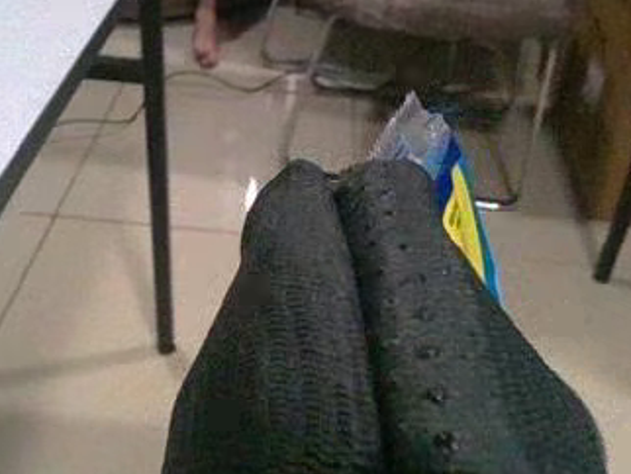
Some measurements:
Estimate the distance from the camera to the spot at (355,212). The depth is 8.6 cm.
If you stretched a string from the spot at (434,140) straight to the spot at (426,412), how long would it be? They're about 6.1 cm apart.
Depth to the spot at (434,140), please. It's 11.6 cm away.
What's the range from the camera to the spot at (537,36)? 132.9 cm.
